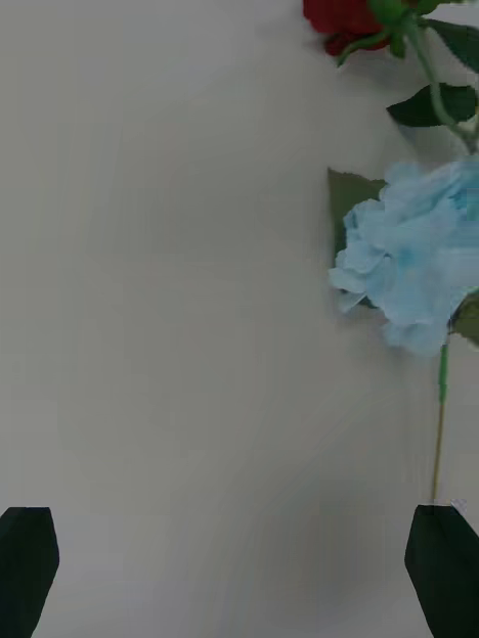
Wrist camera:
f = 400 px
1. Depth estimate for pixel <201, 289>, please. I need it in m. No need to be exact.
0.26
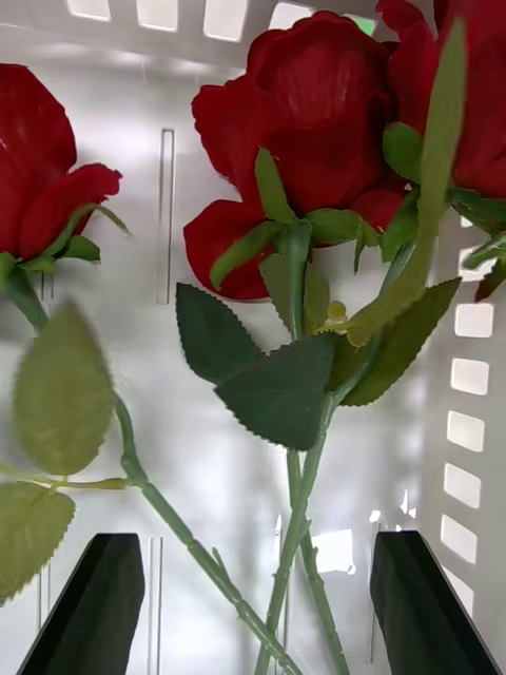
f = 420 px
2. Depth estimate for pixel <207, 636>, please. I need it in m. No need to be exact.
0.19
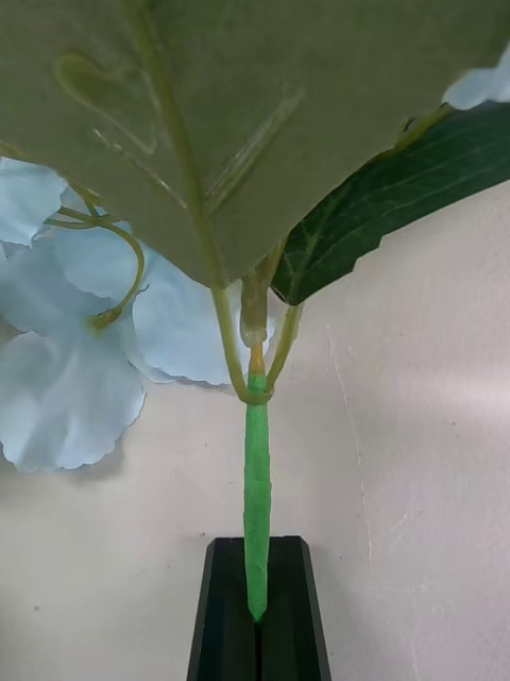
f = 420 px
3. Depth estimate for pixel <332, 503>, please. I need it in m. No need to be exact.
0.10
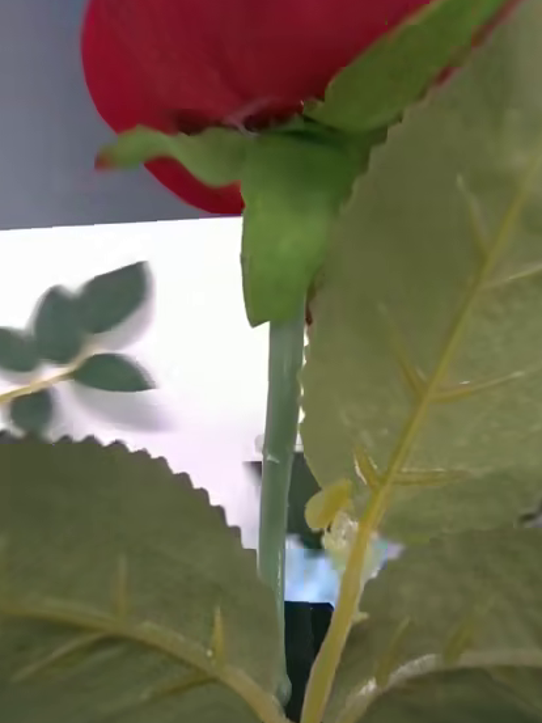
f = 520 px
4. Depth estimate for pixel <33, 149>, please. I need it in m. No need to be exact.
0.41
